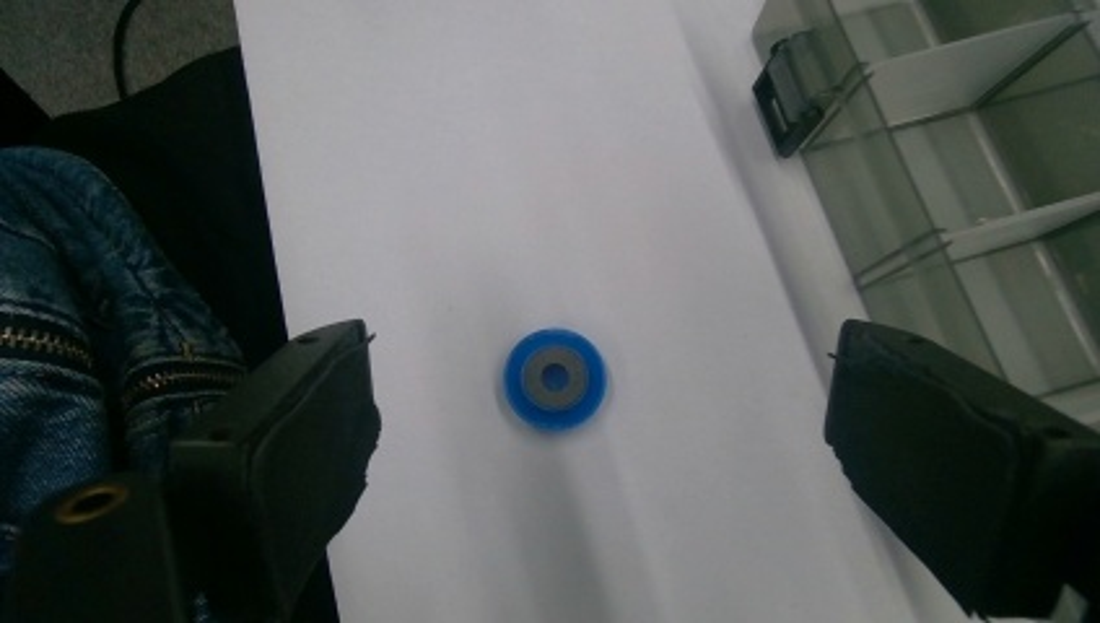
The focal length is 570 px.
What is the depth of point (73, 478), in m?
0.159
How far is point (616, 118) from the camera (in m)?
0.190
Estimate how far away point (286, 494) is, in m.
0.067
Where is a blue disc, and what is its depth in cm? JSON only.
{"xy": [556, 377], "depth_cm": 16.3}
